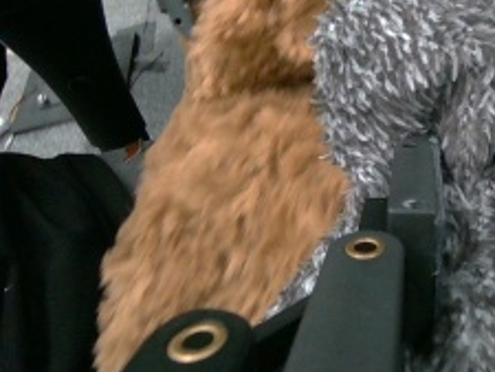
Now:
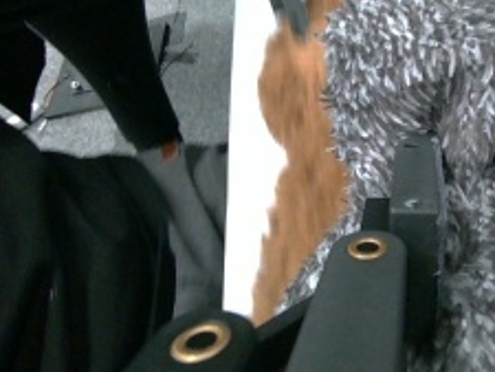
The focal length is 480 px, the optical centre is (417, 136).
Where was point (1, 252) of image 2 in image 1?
out of view
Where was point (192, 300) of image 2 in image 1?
hidden
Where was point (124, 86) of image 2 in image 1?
[85, 87]
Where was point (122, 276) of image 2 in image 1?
[82, 269]
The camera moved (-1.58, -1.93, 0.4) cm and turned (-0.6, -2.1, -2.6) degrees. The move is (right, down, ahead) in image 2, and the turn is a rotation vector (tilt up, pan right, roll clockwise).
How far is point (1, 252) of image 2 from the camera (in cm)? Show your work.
In image 1: out of view, so can't triangulate
Estimated depth ≈ 29.2 cm
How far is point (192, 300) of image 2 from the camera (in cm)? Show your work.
In image 1: hidden, so can't triangulate
Estimated depth ≈ 34.5 cm
